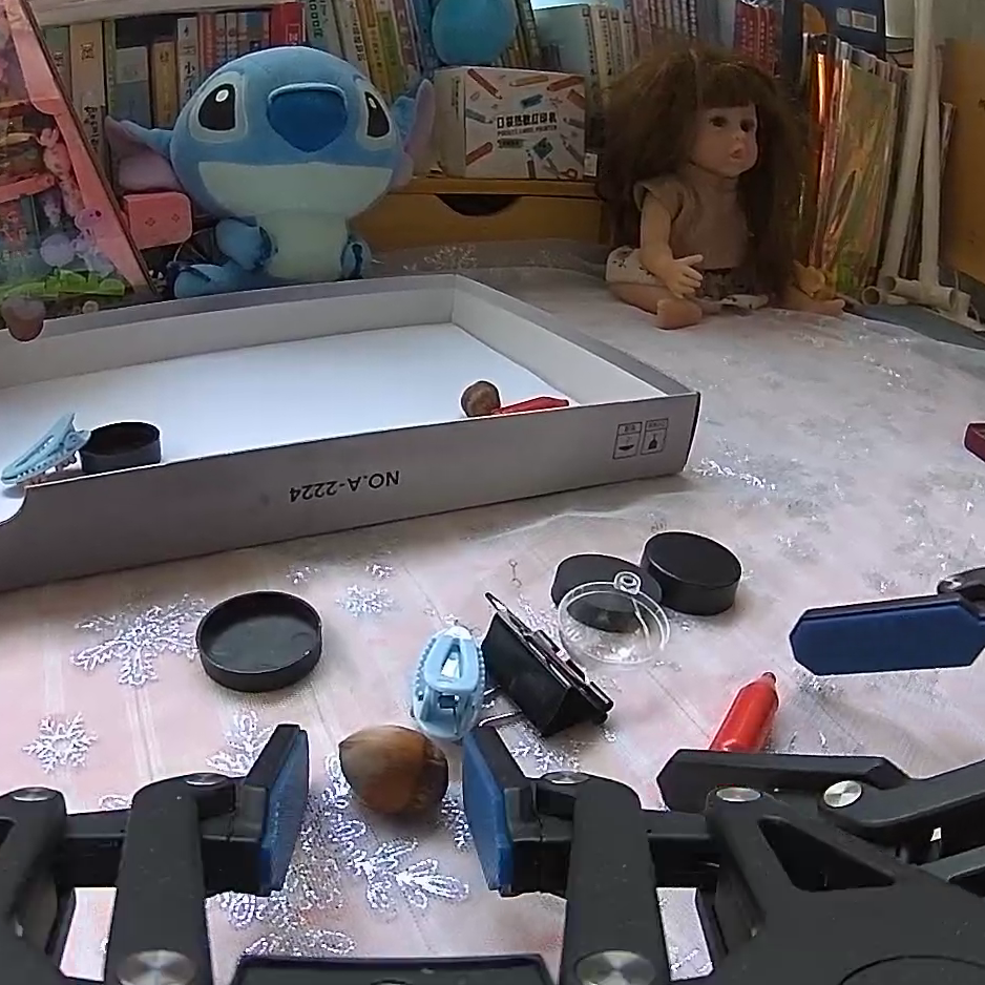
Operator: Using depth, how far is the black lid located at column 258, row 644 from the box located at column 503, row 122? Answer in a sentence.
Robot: The distance separating the black lid located at column 258, row 644 and the box located at column 503, row 122 is roughly 529 millimetres.
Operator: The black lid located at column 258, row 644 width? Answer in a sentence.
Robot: The real width of the black lid located at column 258, row 644 is roughly 33 millimetres.
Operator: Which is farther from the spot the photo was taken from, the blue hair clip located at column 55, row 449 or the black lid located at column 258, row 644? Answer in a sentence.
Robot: Of the pair the blue hair clip located at column 55, row 449 and the black lid located at column 258, row 644, the one farther out is the blue hair clip.
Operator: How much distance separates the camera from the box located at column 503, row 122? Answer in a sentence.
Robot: In camera coordinates, the box located at column 503, row 122 has a depth of 560 millimetres.
